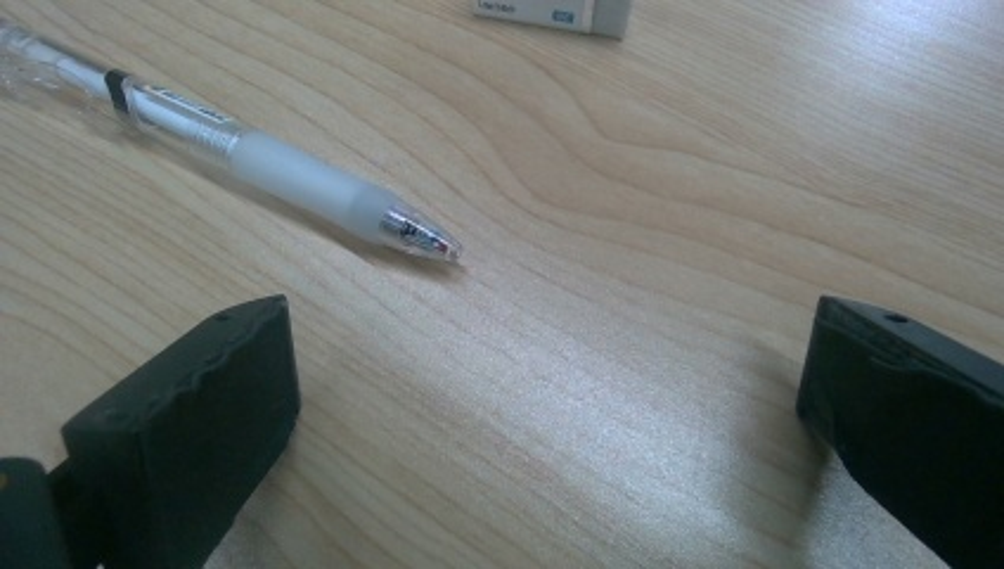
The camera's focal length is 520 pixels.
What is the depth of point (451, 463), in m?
0.09
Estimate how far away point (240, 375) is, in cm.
7.0
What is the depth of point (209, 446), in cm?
6.4
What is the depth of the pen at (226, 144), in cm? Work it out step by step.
Actual size ≈ 1.1 cm
Opposite edges: (216, 165), (237, 121)
Size in the image = √((237 − 216)² + (165 − 121)²) = 49 px
Distance = focal length × actual size ÷ size in the image = 520 × 1.1 ÷ 49 = 11.7 cm
